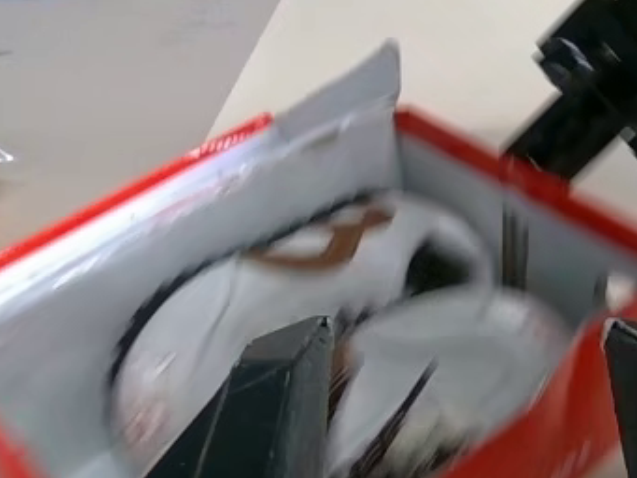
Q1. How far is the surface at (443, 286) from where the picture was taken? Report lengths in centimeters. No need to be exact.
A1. 27cm

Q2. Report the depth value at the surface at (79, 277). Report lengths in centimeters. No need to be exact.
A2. 27cm

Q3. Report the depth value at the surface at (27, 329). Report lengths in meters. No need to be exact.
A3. 0.26m

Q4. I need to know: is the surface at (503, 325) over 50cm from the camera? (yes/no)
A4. no

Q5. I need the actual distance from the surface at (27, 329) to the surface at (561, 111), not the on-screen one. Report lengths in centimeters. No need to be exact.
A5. 21cm

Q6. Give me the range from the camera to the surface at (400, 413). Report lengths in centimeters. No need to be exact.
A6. 23cm

